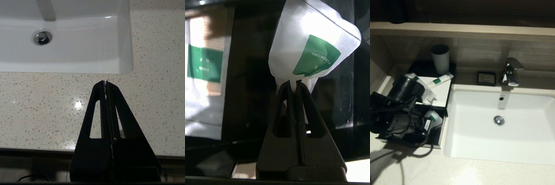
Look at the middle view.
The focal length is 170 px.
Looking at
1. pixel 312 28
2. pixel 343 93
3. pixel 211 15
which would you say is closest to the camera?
pixel 312 28

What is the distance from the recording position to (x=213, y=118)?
0.163 metres

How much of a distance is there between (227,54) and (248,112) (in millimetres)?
58

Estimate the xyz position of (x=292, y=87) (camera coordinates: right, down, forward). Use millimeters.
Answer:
(11, -3, 121)

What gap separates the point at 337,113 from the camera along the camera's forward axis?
16.4cm

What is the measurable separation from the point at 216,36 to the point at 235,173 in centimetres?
11.7

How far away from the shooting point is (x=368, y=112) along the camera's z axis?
0.460ft

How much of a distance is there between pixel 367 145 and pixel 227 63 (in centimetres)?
14.0

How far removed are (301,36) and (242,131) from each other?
11.1 cm

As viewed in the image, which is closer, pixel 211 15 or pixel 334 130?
pixel 211 15

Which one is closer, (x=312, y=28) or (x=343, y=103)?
(x=312, y=28)

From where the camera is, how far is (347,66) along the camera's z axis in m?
0.148

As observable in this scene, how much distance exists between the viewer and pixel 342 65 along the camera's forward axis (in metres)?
0.147

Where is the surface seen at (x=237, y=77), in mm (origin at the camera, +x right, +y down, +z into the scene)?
(-36, -13, 150)

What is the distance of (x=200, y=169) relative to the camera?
153 millimetres

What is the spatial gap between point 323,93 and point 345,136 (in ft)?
0.159

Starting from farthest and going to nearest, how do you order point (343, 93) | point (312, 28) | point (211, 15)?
point (343, 93), point (211, 15), point (312, 28)

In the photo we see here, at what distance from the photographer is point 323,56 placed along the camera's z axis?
110 mm

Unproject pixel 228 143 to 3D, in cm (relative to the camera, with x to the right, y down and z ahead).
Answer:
(-5.2, 5.4, 17.5)

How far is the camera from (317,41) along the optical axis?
0.353ft

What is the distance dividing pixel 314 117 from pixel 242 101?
8.3 cm

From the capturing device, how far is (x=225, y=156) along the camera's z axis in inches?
6.39

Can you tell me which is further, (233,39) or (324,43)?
(233,39)
